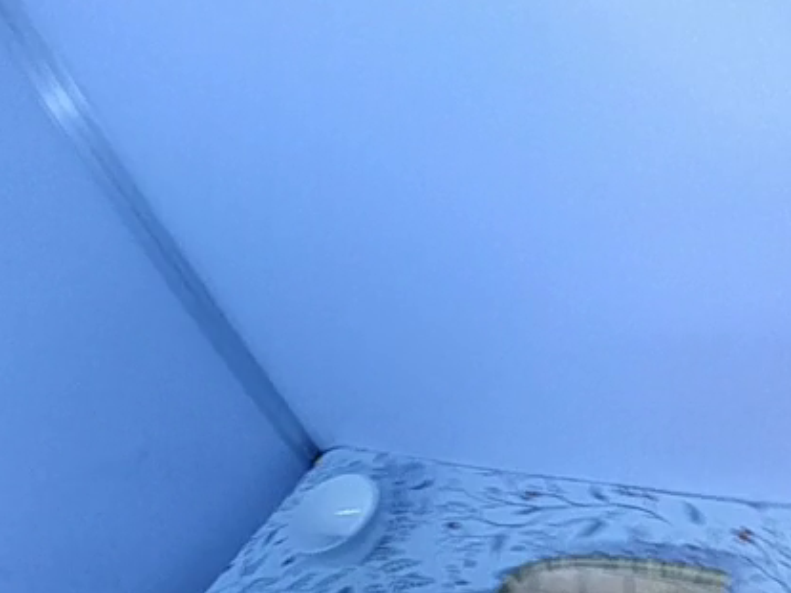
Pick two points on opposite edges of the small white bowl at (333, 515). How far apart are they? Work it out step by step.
True span ≈ 8.6 cm
Edge pixels: (335, 477), (335, 549)
Span in the image = 549 - 477 = 72 px
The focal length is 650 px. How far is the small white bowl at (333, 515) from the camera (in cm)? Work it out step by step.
Distance = focal length · true span / span in the image = 650 · 8.6 / 72 = 77.6 cm
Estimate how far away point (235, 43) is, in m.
0.529
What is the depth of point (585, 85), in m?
0.373
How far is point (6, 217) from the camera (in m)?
0.700
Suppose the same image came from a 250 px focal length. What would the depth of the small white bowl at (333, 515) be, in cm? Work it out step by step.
Distance = focal length · true span / span in the image = 250 · 8.6 / 72 = 29.9 cm
